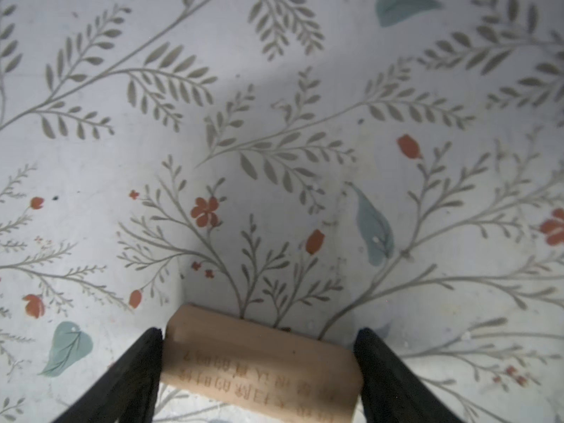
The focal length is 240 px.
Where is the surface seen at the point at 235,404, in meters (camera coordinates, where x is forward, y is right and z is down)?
(0.089, -0.018, 0.067)

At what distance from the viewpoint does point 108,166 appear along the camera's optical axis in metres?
0.097

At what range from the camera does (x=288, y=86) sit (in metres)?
0.094

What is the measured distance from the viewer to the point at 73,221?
100 millimetres

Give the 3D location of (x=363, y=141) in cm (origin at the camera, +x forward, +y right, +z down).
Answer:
(9.6, 3.1, -2.6)

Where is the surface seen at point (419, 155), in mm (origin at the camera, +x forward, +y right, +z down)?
(97, 53, -20)

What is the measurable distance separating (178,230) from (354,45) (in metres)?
0.100

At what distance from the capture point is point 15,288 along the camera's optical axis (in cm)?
10.4

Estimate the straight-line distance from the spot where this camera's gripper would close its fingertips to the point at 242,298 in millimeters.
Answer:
17

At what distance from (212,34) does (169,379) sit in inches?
5.02

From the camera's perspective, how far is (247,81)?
3.69 inches

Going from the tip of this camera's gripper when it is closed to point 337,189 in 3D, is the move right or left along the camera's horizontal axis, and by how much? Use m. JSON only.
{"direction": "right", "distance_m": 0.032}

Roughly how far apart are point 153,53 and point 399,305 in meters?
0.141

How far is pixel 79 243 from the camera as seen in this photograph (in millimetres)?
101

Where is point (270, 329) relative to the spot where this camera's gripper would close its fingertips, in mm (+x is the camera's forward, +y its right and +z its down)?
(4, 5, -3)

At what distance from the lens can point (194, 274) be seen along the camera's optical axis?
0.336ft

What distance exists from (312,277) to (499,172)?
0.081m

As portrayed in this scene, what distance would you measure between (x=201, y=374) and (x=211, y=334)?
0.014 m

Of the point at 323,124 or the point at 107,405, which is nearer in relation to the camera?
the point at 107,405

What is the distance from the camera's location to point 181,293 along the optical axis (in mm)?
104

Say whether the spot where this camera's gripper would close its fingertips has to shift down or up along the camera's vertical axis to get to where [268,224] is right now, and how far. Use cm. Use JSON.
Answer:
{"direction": "up", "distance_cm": 4.3}

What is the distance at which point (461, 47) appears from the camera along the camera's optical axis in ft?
0.304

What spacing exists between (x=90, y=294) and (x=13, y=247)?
43 millimetres

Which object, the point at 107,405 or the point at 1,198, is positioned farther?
the point at 1,198
